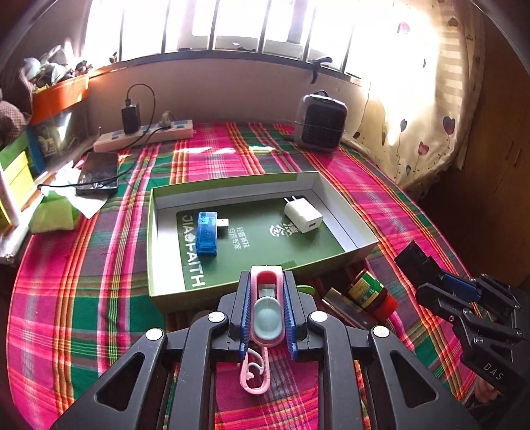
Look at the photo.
**In this frame rotated by 180 degrees, is the phone to the left or right of the pale green button located at <266, 317>?**
Right

**After exchanging the positions of the red-capped bottle located at <370, 294> and the power strip, would the camera see the power strip as the nearer of the two?**
Yes

**Which of the pale green button located at <266, 317> or the power strip could the wrist camera touch with a longer straight move?**
The power strip

**With x increasing rightward in the image, would sorting the list [the phone, the white charger] by descending x leave it unchanged?**
No

**Reading the picture as a north-up map, is the power strip further north than the red-capped bottle located at <370, 294>?**
Yes

